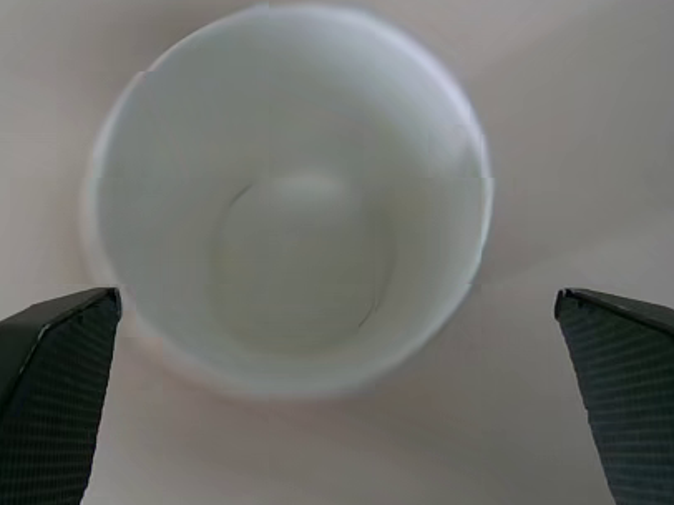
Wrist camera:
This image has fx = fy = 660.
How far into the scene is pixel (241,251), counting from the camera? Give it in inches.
7.8 inches
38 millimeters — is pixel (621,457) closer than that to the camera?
no
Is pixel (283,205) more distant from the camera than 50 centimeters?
no
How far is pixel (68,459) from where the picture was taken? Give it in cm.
7.7 centimeters
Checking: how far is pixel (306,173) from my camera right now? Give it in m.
0.193 meters
